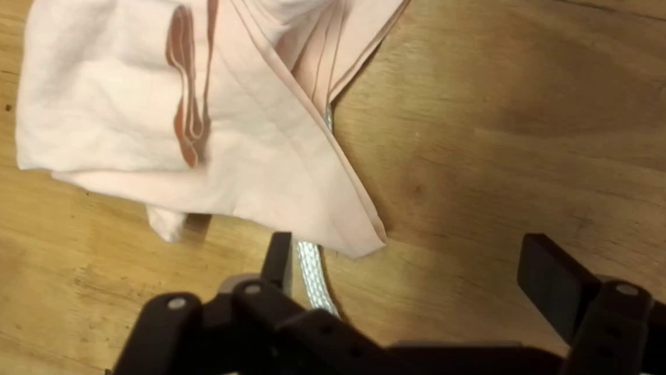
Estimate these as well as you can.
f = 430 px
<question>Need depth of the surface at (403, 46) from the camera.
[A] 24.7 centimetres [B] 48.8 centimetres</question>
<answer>A</answer>
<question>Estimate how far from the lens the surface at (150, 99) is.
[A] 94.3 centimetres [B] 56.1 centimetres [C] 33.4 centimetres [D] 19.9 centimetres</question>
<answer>D</answer>
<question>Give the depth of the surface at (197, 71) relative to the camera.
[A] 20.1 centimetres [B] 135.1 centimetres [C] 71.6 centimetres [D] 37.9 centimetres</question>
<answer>A</answer>
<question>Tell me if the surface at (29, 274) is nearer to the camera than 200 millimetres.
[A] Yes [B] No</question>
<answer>B</answer>
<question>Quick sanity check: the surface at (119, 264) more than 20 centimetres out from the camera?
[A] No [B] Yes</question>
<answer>B</answer>
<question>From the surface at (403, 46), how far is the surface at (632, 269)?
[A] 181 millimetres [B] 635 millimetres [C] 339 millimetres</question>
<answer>A</answer>
